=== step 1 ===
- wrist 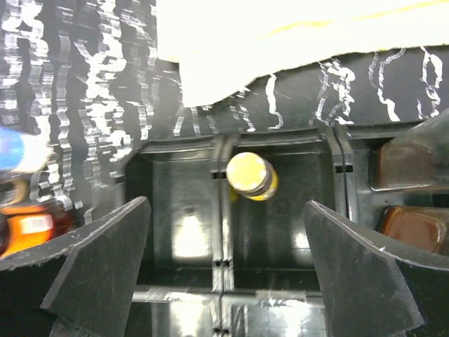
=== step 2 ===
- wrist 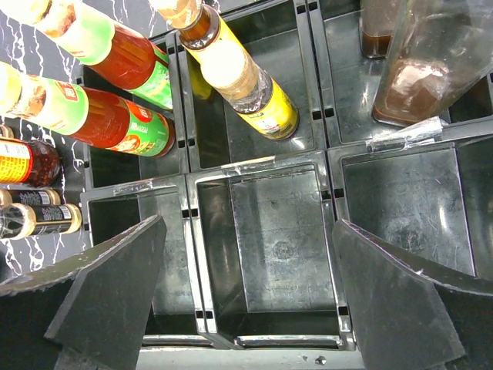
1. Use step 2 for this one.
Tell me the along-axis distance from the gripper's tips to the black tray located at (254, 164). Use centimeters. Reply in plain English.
9.1 centimetres more.
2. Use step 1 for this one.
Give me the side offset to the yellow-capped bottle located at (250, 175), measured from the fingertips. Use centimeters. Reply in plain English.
My estimate is 1.9 centimetres right.
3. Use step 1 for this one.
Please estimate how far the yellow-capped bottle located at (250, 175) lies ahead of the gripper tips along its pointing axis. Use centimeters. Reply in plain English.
Something like 4.6 centimetres.
